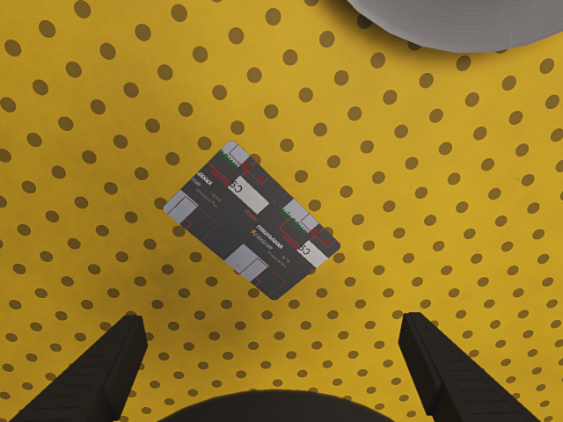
Next, the distance between the card near column 252, row 221 and the spot at column 33, row 65. [millimetres] Reply in plain English.
=> Estimated: 124 mm.
What depth does the camera see the card near column 252, row 221 at? [millimetres] Reply in plain English.
=> Estimated at 205 mm.
Give me the difference in range between the spot at column 489, row 316 and the spot at column 33, row 65, the first being farther. [millimetres] Reply in plain English.
=> by 71 mm
What depth would a depth sensor at the camera report for the spot at column 401, row 419? [millimetres] Reply in plain English.
=> Around 276 mm.
how far away is the spot at column 438, row 224 from the spot at column 401, row 419
[millimetres] Reply in plain English.
=> It comes to 158 mm.
